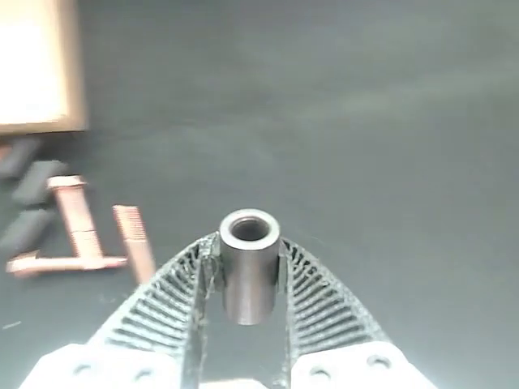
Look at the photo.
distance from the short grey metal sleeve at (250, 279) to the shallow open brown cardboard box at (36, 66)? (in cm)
28 centimeters

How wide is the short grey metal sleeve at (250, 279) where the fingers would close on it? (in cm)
2 centimeters

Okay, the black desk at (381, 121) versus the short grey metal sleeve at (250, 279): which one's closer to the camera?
The short grey metal sleeve

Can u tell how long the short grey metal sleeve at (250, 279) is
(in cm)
4 centimeters

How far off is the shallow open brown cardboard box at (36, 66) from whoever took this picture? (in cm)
30 centimeters

